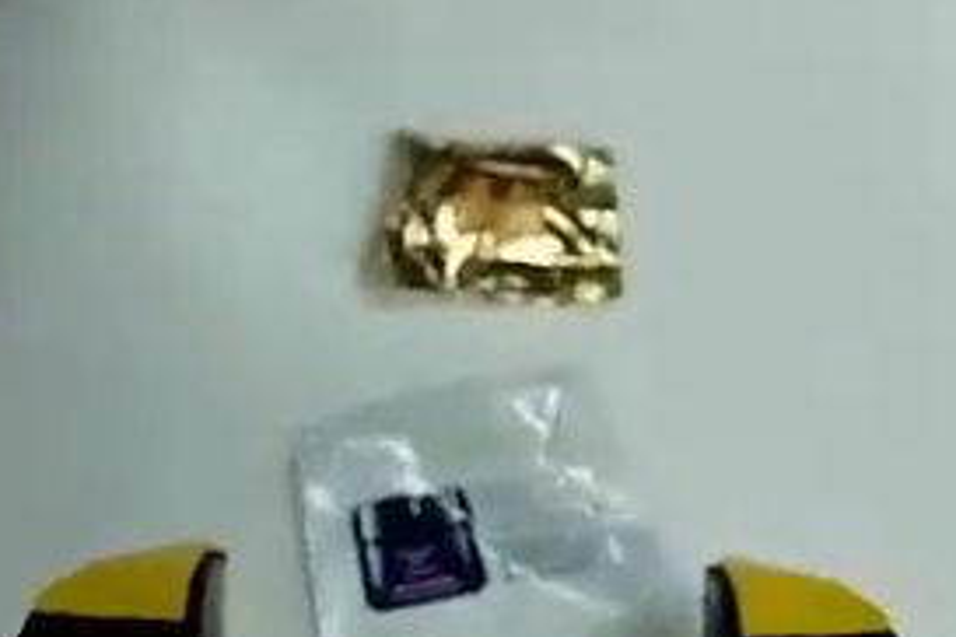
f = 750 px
Any idea how wide the gold sachet is? (in mm) Tell me briefly. Probably around 63 millimeters.
